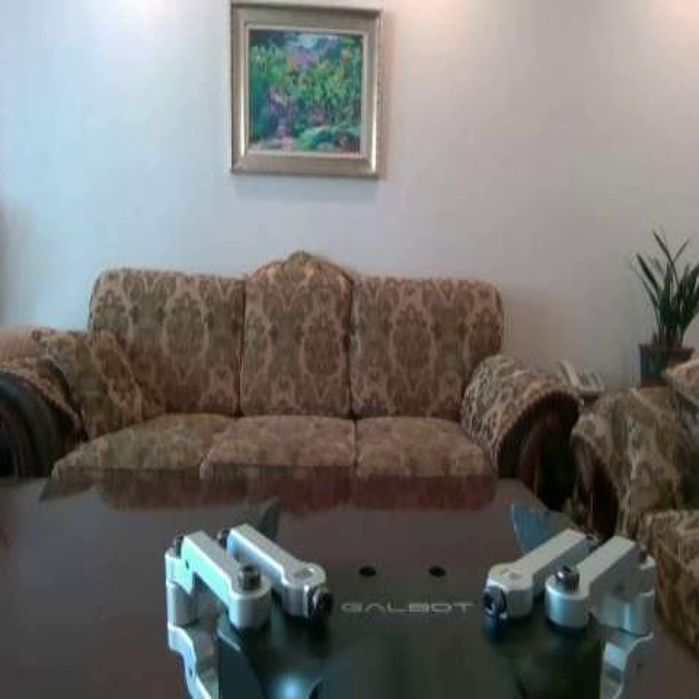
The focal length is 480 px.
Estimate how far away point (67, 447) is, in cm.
180.9
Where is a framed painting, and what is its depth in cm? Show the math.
Pixel: (306, 91)
Endpoints: (232, 88), (382, 90)
Apparent span = sqrt((382 - 232)^2 + (90 - 88)^2) = 150 px
Actual span: about 80.7 cm
Depth = focal length * actual span / apparent span = 480 * 80.7 / 150 = 258.2 cm
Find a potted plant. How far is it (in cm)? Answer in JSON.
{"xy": [676, 299], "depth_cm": 248.1}
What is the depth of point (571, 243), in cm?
268.5
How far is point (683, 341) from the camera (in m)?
2.74
